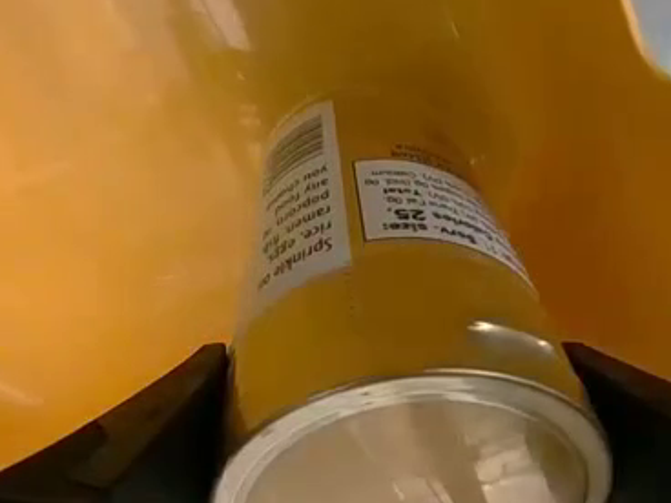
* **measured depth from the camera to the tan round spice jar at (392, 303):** 8cm
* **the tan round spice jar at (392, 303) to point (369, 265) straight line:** 1cm
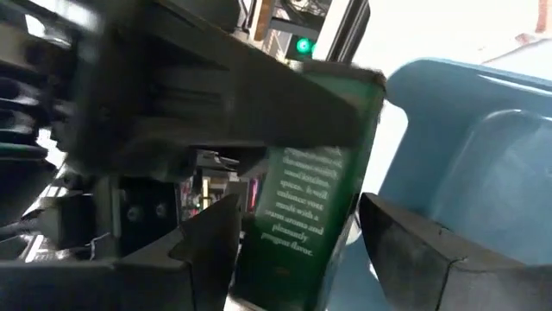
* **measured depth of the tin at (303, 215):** 8cm
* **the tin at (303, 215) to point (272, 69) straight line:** 4cm
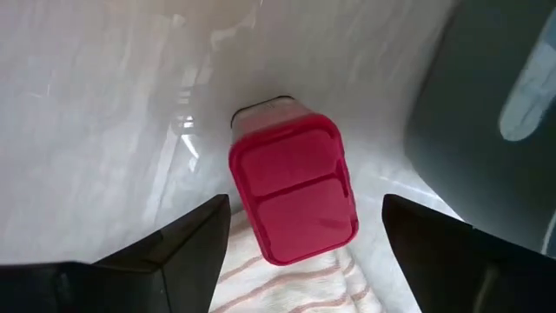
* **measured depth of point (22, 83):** 16cm
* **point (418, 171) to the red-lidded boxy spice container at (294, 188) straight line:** 14cm
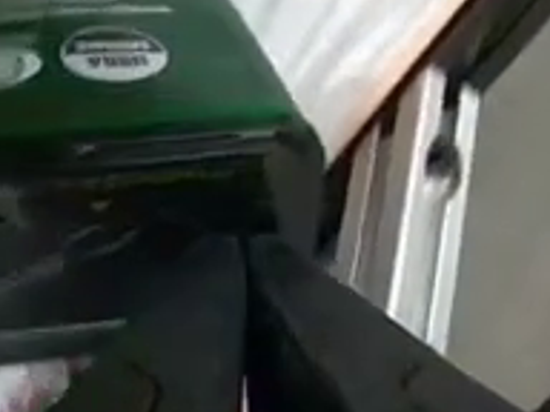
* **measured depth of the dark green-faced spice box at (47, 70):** 10cm
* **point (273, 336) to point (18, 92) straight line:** 4cm
